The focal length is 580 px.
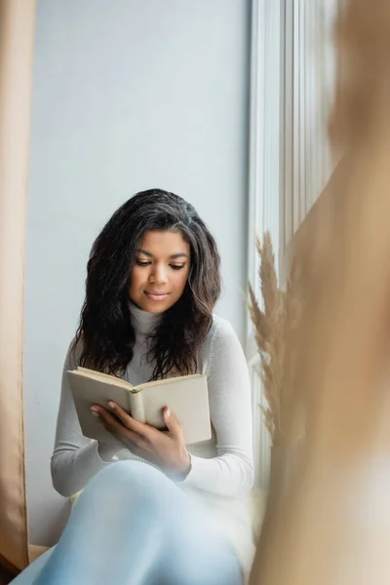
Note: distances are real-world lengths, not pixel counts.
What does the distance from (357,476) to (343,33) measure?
0.22m

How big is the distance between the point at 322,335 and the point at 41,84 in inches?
42.3

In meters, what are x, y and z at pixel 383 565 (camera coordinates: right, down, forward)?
(0.09, 0.12, 0.26)

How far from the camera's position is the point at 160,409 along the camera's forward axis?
32.9 inches

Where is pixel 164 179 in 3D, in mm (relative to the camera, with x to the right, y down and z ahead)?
(-59, -216, 1111)

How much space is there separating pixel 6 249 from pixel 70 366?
0.81ft

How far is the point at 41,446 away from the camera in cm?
111

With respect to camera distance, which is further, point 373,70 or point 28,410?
point 28,410

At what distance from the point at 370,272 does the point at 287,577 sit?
0.49ft

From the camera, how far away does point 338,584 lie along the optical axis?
0.26 m

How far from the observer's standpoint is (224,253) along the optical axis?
1056 mm

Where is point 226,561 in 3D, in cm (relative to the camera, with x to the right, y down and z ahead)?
(4, 32, 68)

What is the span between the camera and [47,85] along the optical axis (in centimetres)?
118

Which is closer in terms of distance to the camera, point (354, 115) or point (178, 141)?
point (354, 115)

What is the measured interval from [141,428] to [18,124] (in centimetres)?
64

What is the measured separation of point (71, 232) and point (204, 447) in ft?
1.59

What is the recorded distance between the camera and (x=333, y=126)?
0.96ft

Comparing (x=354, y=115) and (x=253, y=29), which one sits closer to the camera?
(x=354, y=115)

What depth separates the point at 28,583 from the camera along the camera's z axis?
86cm

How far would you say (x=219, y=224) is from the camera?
106 cm

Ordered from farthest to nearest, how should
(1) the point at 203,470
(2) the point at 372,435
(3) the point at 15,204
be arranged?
1. (3) the point at 15,204
2. (1) the point at 203,470
3. (2) the point at 372,435

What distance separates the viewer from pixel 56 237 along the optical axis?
114cm

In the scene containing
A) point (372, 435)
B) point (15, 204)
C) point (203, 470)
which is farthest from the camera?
point (15, 204)
